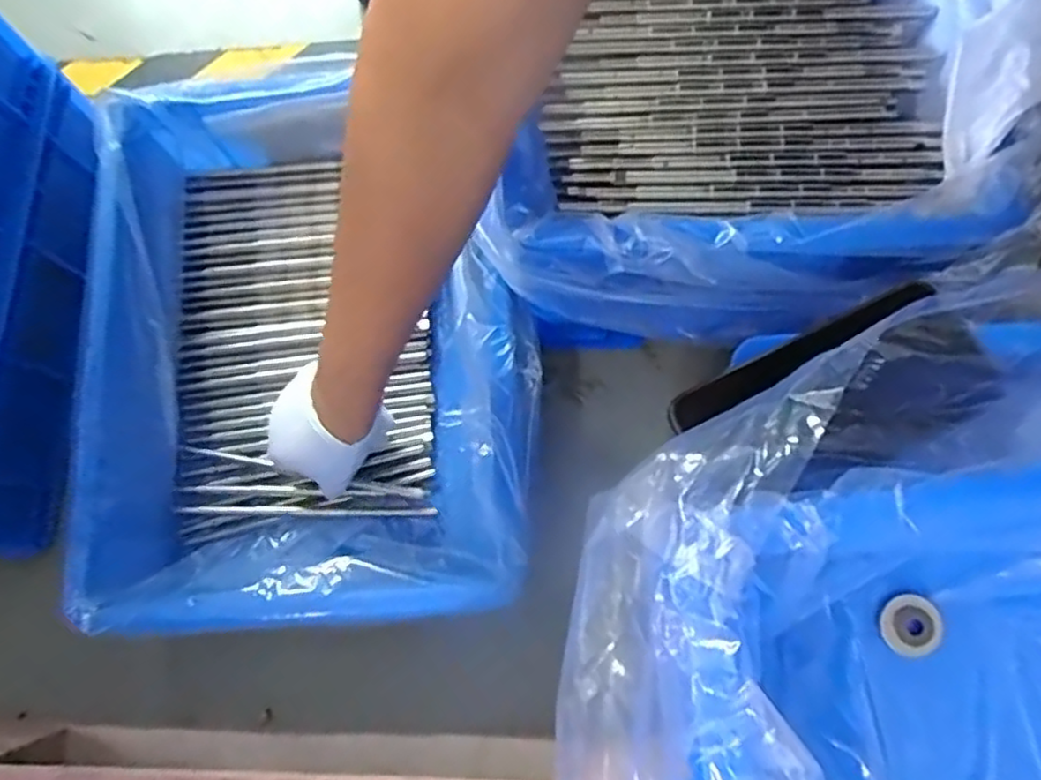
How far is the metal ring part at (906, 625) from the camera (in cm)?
32.1
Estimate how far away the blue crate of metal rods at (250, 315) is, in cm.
52.7
